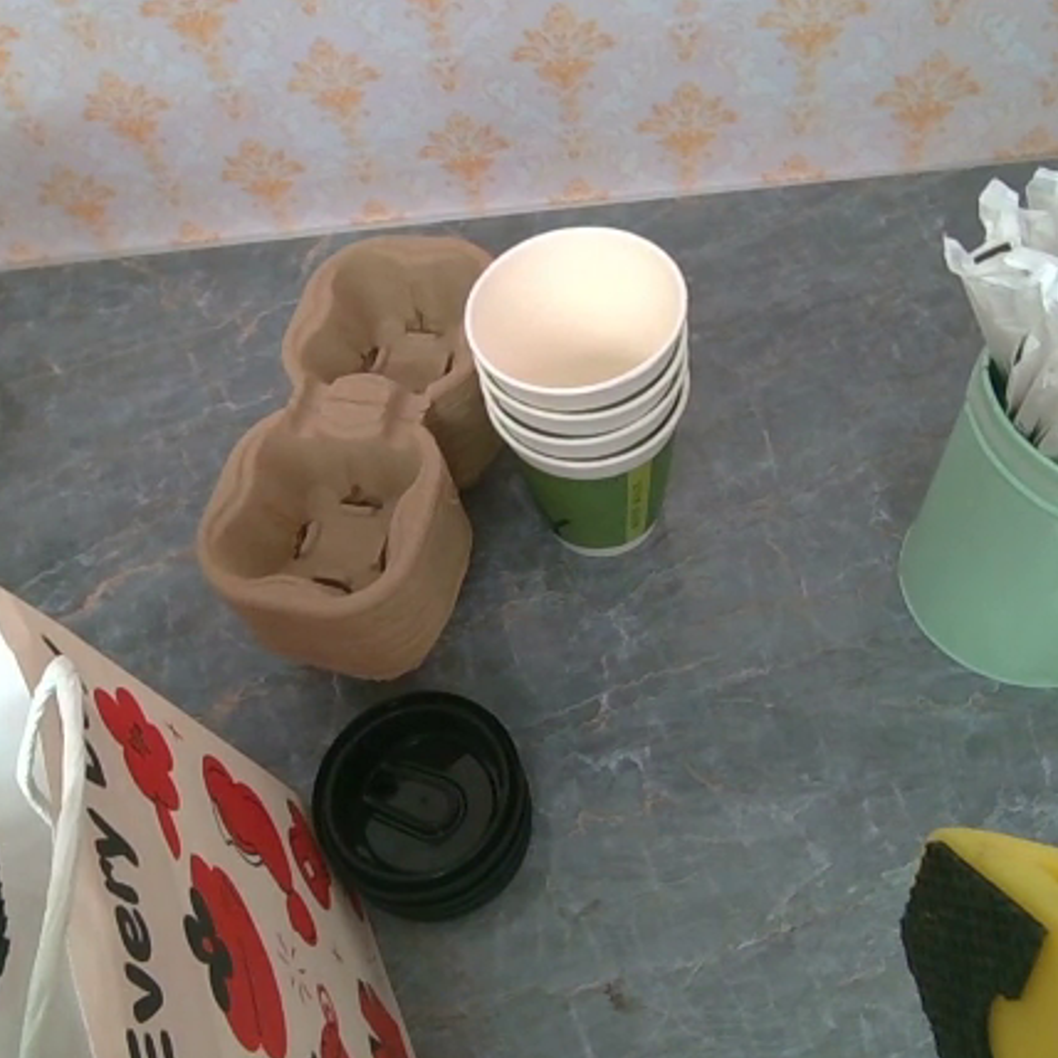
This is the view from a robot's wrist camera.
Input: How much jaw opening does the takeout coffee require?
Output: 3.3 inches
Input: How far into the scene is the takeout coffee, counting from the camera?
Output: 14.5 inches
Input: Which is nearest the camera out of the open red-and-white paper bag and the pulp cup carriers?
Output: the open red-and-white paper bag
